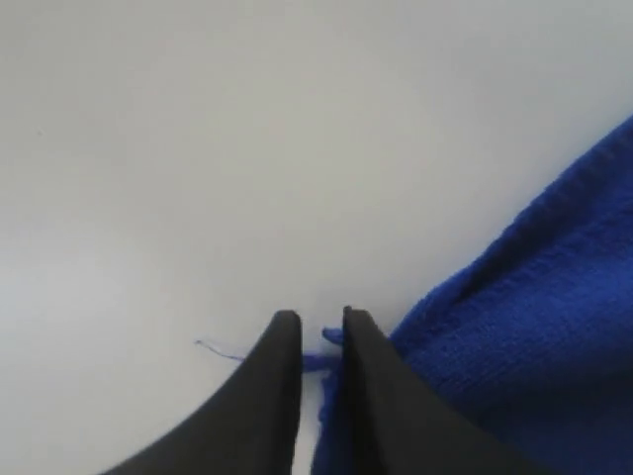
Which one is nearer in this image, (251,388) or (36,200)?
(251,388)

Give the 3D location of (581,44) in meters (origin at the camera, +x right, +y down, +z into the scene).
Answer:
(0.073, -0.047, 0.136)

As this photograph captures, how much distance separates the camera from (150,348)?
0.156 m

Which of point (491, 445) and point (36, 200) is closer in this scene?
point (491, 445)

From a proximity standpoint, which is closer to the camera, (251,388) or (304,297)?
(251,388)

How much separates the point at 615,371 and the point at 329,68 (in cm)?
11.1

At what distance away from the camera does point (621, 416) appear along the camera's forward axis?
0.105 m

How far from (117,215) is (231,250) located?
44 mm

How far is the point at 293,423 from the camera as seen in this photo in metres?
0.099

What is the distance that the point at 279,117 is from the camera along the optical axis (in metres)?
0.156

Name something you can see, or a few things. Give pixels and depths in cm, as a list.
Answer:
- towel [534, 326]: 11.0 cm

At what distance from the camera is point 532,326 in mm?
110

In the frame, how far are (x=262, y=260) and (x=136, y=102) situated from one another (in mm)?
72

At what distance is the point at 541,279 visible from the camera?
0.376ft

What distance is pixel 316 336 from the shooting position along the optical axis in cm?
14.3

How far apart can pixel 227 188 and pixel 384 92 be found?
2.27 inches

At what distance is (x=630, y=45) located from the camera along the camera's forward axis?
0.435 feet

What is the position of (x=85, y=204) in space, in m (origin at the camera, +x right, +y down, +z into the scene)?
(-0.079, -0.004, 0.169)
